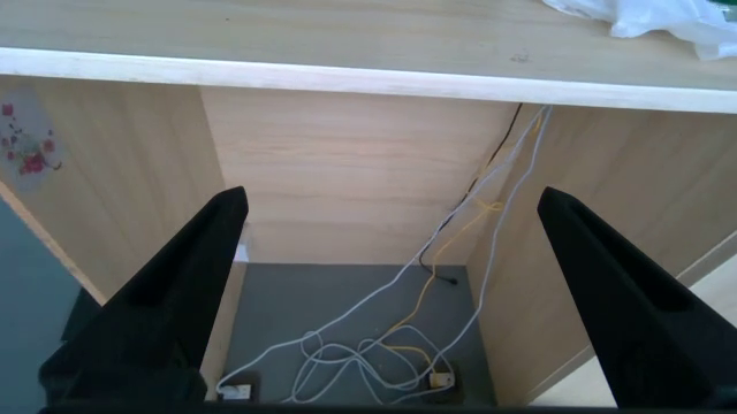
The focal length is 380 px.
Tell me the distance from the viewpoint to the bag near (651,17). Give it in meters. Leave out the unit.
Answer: 0.32
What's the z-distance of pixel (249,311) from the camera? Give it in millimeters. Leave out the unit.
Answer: 1143
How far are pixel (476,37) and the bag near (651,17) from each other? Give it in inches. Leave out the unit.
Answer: 6
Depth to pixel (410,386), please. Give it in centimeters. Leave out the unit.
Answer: 106
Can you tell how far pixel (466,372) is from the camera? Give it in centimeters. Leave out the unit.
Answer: 109
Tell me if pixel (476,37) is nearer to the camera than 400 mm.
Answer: Yes
